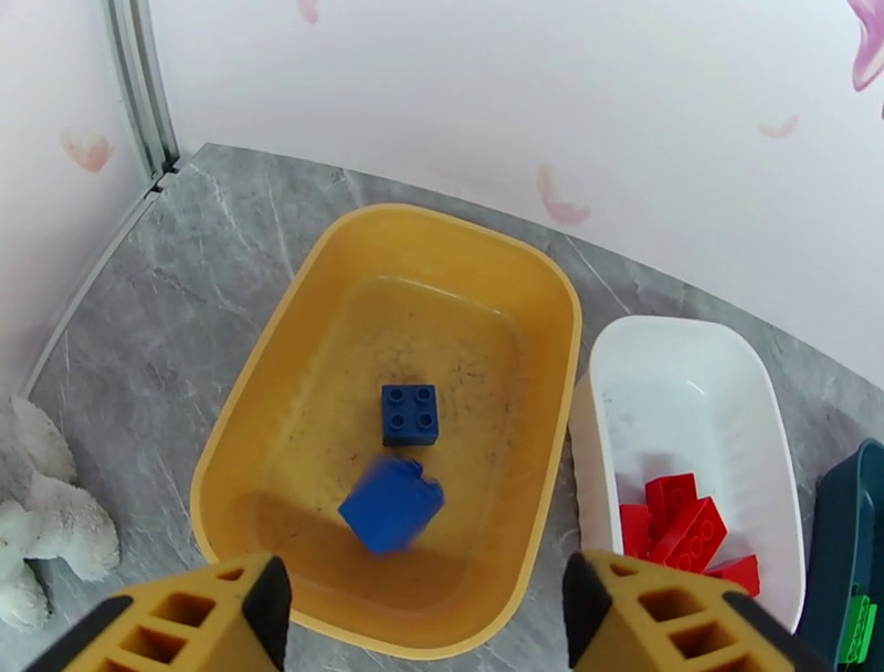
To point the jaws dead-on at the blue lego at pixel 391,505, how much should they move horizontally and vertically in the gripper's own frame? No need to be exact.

left by 2 cm, down by 8 cm

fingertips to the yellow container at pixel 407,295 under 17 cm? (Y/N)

N

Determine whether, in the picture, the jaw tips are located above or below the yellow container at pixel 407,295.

below

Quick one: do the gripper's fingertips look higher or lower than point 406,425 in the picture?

lower

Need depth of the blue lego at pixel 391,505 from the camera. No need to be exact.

21 cm

